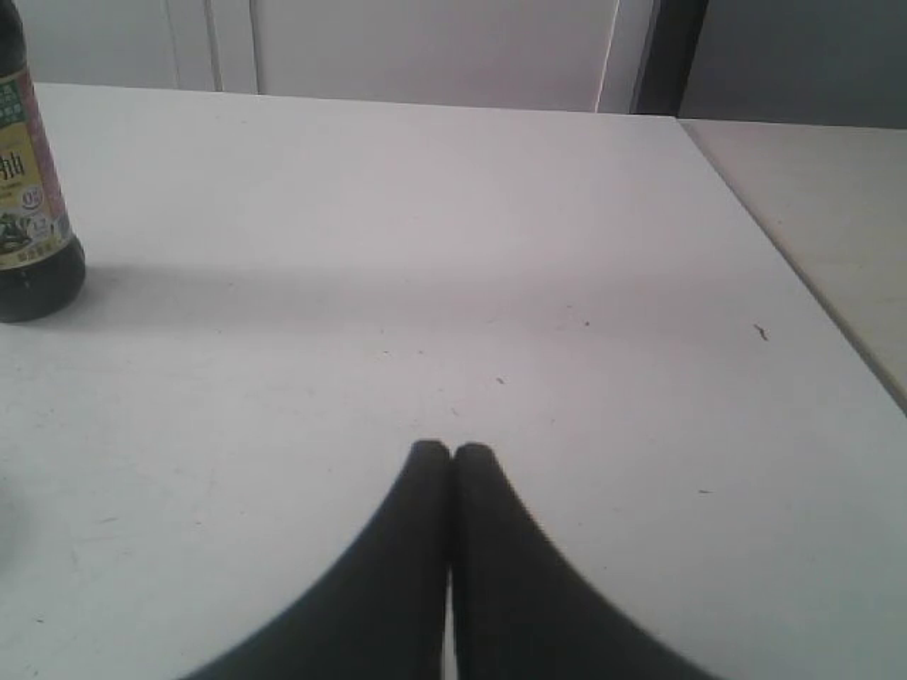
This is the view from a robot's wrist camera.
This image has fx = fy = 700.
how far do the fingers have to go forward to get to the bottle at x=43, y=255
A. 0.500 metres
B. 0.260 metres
B.
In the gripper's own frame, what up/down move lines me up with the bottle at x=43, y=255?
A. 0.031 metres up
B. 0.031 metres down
B.
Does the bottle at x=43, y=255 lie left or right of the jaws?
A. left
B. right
A.
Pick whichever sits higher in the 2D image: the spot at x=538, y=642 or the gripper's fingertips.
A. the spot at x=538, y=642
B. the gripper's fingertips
B.
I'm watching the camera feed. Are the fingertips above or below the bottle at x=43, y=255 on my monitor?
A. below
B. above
A.
